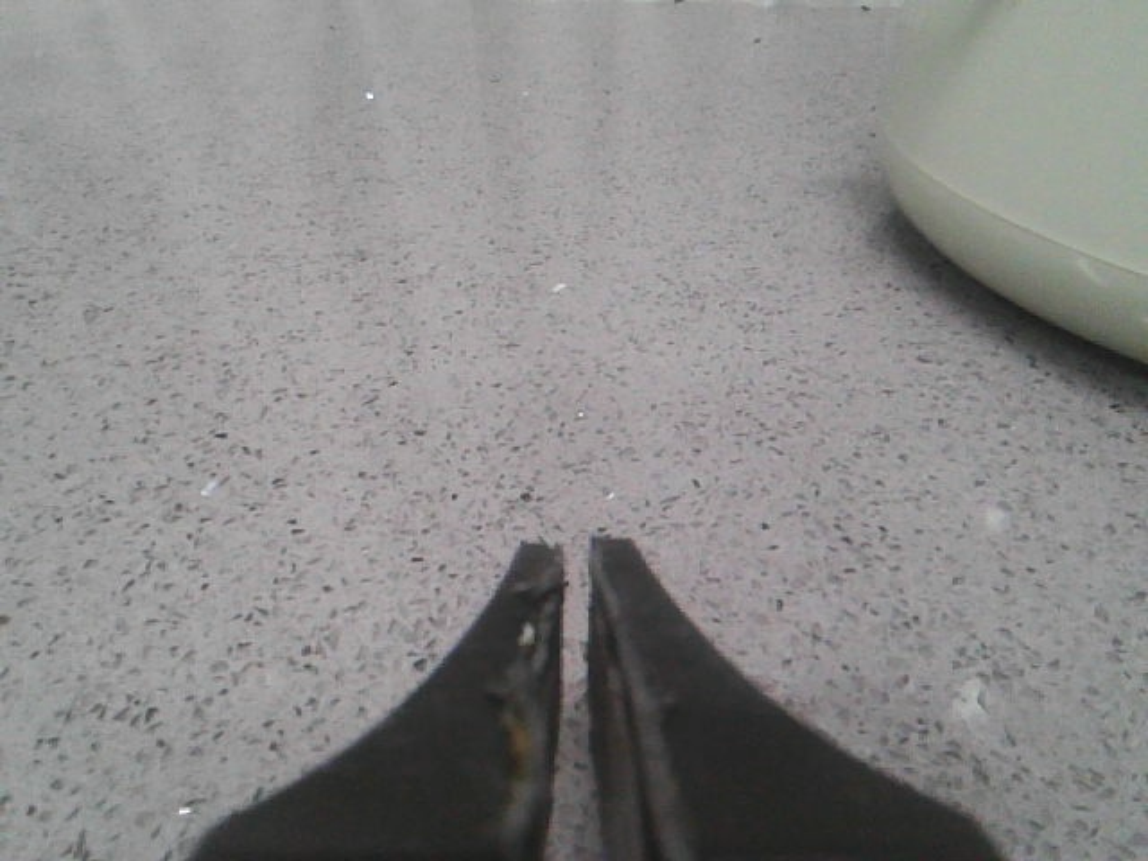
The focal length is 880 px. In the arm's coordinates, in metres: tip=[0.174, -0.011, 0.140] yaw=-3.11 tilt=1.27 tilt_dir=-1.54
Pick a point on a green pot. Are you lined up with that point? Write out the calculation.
Green pot: pixel (1034, 162)
Where the gripper would land, going straight down: (563, 797)
Gap right in the image ≈ 0.113 m
Gap up in the image ≈ 0.137 m
Image right, in the arm's axes = (cos(yaw), sin(yaw)) = (cos(-3.11), sin(-3.11)) = (-1.000, -0.032)
Image up, in the arm's axes = (-sin(yaw), cos(yaw)) = (0.032, -1.000)
Move = gap right × image right + gap up × image up = 0.113 × (-1.000, -0.032) + 0.137 × (0.032, -1.000) = (-0.109, -0.141) m
Goal = tip + move = (0.174, -0.011) + (-0.109, -0.141) = (0.065, -0.152) m
Length of the move = √((-0.109)² + (-0.141)²) = 0.178 m
Lined up (within 0.02 m)? 0.178 ≥ 0.02, so no
